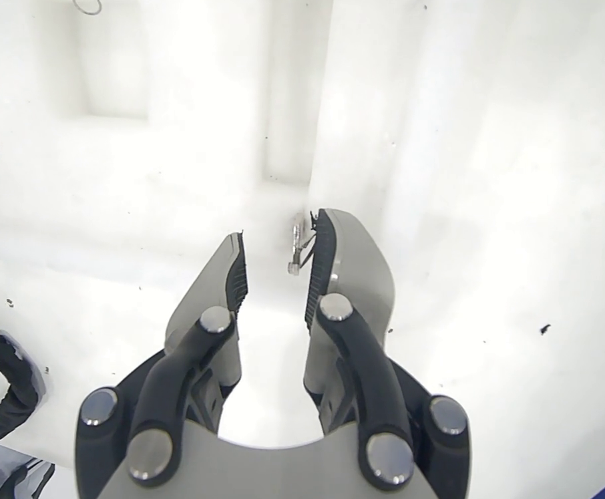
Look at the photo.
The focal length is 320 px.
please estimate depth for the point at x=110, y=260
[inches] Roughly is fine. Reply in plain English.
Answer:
Close to 7 inches.
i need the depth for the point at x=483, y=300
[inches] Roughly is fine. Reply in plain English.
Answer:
Roughly 8 inches from the viewpoint.
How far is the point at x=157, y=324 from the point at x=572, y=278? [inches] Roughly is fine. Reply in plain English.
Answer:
Just about 11 inches.
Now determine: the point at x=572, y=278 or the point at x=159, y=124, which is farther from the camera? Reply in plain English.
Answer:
The point at x=572, y=278 is farther.
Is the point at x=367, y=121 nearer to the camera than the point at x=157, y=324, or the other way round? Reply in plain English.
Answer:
Closer: the point at x=367, y=121
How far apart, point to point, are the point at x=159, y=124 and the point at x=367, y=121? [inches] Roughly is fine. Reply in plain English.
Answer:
Just about 3 inches.
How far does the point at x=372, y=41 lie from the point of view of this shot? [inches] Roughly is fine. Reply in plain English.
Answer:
It's 4 inches away.
